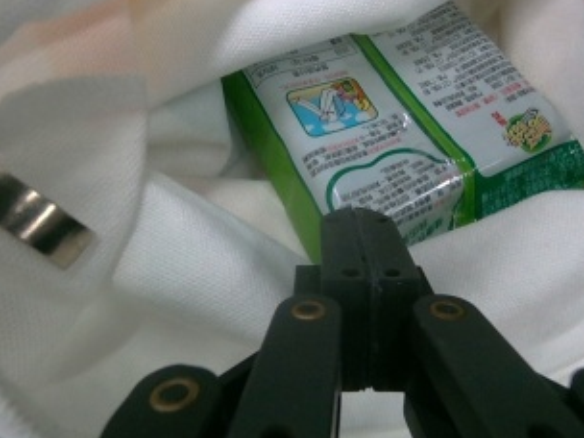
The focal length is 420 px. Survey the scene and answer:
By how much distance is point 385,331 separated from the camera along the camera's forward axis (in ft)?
0.249

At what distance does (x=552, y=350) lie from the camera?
0.442 ft

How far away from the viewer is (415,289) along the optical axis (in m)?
0.074

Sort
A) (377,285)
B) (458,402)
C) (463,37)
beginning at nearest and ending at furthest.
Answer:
(458,402) → (377,285) → (463,37)

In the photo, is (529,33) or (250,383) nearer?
(250,383)

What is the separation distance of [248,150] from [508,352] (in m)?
0.121

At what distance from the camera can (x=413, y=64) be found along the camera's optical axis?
150 mm

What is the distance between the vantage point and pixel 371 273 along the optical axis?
7.8cm

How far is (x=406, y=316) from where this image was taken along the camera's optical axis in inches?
2.94

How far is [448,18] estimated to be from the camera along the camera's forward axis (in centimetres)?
16.1

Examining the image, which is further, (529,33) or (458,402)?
(529,33)

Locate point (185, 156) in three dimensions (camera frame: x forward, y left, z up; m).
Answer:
(0.138, 0.035, 0.020)

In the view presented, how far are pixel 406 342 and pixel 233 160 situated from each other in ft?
0.335

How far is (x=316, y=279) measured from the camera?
0.285ft

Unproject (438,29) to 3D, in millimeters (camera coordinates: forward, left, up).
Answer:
(158, -57, 73)

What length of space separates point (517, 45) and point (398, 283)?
0.149 m

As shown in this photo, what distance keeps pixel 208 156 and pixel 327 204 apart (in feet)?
0.154
